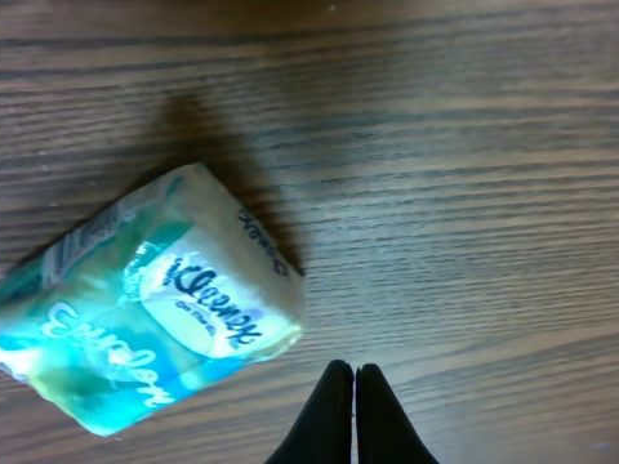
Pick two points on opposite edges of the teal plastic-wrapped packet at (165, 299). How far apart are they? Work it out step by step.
Real span ≈ 7.0 cm
Endpoints: (34, 386), (266, 233)
Apparent span = √((266 - 34)² + (386 - 233)²) = 278 px
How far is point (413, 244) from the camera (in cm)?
12.8
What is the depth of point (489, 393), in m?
0.177
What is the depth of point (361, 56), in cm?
9.6
